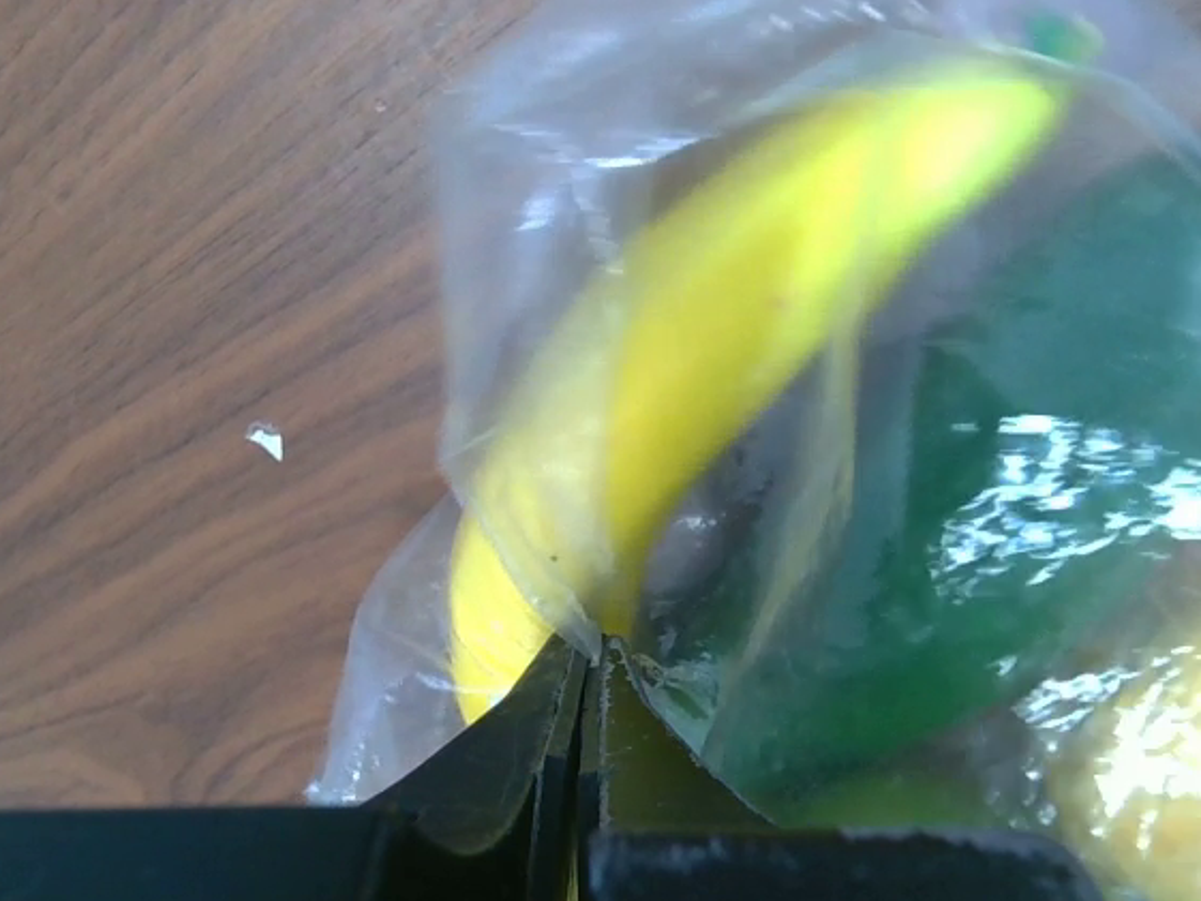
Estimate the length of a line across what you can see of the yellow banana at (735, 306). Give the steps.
Physical size ~ 14.9 cm
Endpoints: (452, 636), (947, 60)
Size in the image = sqrt((947 - 452)**2 + (636 - 60)**2) = 759 px
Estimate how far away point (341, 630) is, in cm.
20.3
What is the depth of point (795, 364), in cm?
15.6
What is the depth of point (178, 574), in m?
0.199
